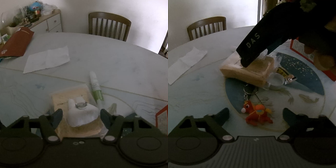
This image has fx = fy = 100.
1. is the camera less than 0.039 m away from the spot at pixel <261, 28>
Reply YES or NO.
NO
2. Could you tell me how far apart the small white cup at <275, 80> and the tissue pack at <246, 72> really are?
Roughly 0.063 m
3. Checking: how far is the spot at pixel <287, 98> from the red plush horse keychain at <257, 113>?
Roughly 0.075 m
